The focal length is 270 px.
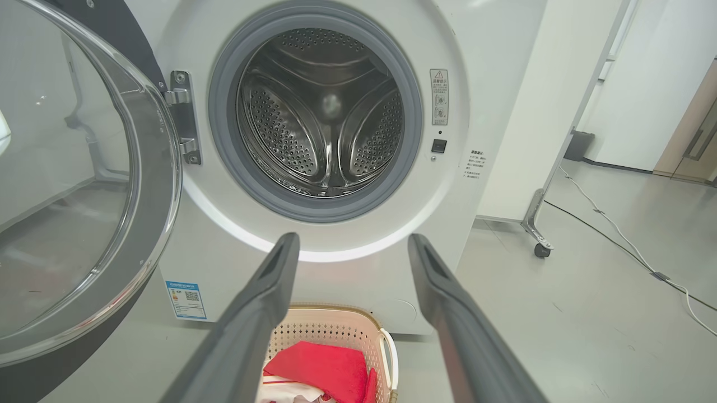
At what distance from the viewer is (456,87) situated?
0.380m

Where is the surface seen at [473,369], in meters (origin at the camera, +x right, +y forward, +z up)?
(0.026, 0.062, -0.036)

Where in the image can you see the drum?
(325,112)

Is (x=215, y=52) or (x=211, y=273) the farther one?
(x=211, y=273)

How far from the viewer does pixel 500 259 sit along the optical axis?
3.439 ft

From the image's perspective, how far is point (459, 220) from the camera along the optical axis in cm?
47.9

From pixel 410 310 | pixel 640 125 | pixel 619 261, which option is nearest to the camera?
pixel 410 310

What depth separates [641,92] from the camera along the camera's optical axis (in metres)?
2.181

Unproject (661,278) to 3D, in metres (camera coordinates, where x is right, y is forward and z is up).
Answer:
(1.268, 1.086, -0.265)

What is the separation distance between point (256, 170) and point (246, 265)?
7.19 inches

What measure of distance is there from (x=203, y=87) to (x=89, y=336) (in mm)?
332

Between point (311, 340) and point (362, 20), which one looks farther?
point (311, 340)

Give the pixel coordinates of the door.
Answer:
(68,168)

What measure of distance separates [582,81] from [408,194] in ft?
2.983

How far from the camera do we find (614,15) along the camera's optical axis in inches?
30.94

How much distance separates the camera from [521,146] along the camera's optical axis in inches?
41.01

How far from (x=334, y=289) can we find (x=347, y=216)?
0.576 ft

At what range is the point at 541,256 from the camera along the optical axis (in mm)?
1082

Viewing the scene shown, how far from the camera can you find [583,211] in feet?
5.090
